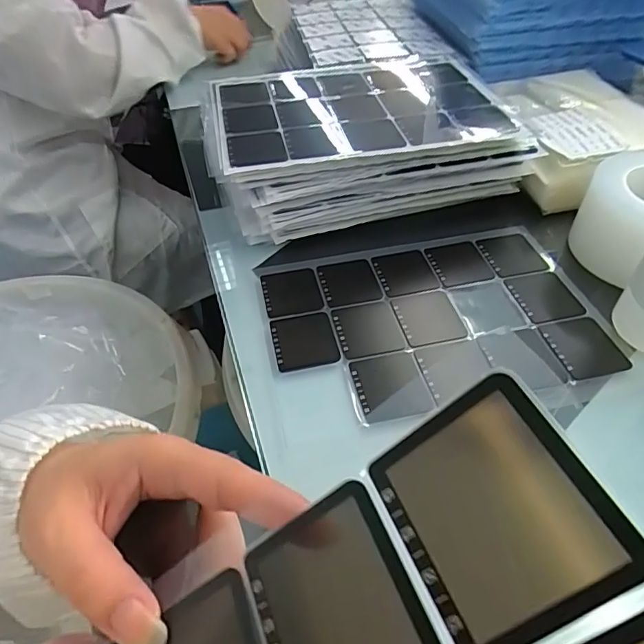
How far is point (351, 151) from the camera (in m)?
0.474
